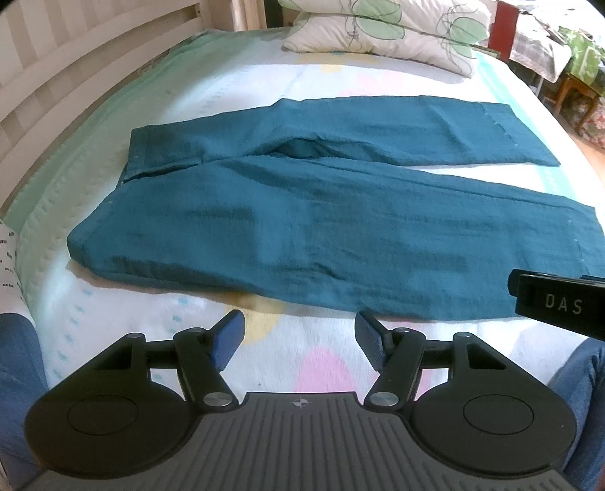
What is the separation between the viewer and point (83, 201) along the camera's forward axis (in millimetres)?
358

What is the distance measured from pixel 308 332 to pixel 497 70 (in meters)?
1.02

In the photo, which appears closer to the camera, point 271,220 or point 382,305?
point 382,305

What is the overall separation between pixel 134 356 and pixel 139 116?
24.15 inches

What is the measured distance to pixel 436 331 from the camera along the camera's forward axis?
0.707 ft

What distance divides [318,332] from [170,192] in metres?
0.24

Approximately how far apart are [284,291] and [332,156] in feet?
0.66

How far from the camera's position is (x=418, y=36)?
0.51 metres

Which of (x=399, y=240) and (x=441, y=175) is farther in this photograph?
(x=441, y=175)

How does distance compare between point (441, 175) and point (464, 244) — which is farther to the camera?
point (441, 175)

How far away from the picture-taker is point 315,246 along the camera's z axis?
0.27 m

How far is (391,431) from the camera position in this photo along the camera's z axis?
48 millimetres

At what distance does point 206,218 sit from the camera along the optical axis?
28.8 cm

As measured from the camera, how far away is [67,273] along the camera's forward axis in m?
0.28

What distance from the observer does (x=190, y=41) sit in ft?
2.74

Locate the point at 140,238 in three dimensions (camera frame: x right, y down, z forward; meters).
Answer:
(-0.168, -0.013, 0.274)

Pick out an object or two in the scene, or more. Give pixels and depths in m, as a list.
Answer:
- leaf-print pillow (382,30): 0.536 m
- bed (264,362): 0.214 m

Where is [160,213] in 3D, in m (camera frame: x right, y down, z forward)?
(-0.155, -0.041, 0.297)
